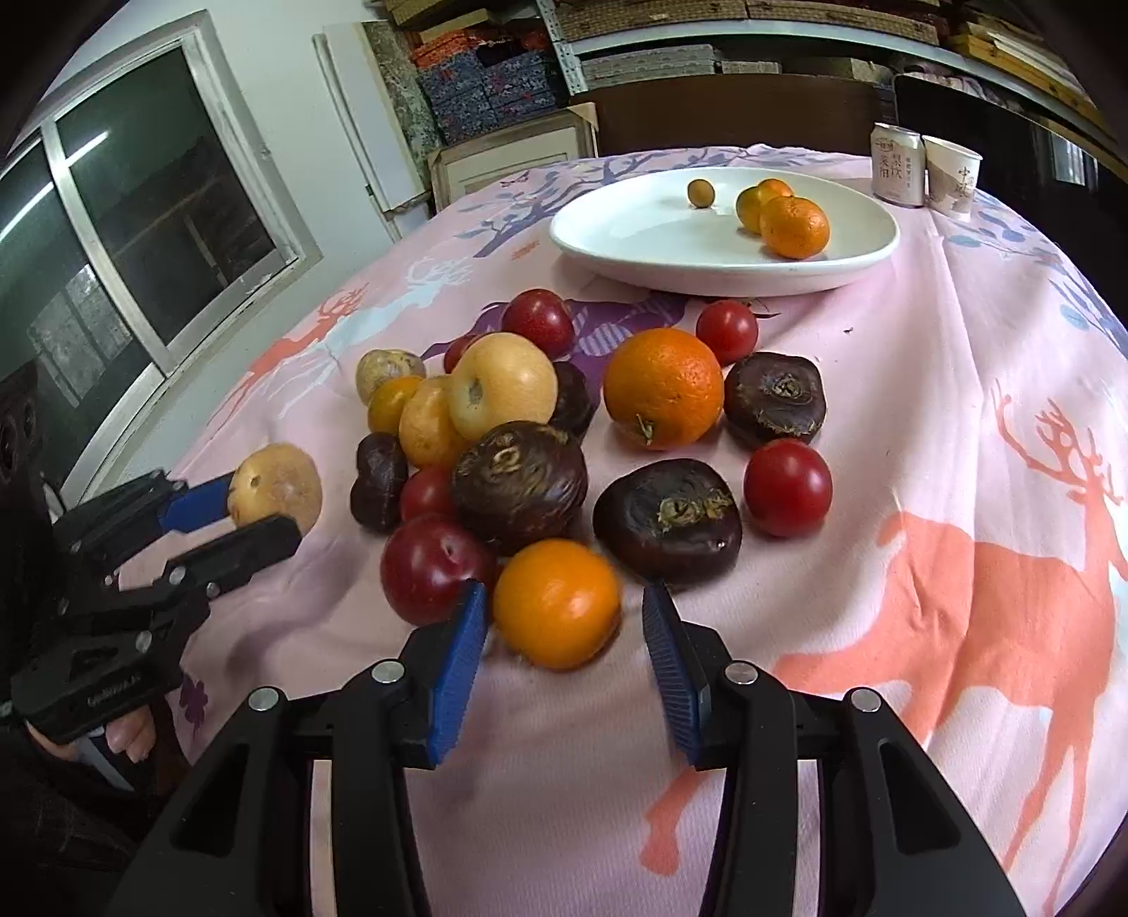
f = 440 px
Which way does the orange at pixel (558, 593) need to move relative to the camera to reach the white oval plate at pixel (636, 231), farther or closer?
Farther
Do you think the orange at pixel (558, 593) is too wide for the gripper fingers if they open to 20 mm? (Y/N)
Y
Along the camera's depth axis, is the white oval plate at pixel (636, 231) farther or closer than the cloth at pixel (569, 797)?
Farther
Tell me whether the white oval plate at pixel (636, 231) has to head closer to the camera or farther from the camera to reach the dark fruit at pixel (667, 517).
Closer
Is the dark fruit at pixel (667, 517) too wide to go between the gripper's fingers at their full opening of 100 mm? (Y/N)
N
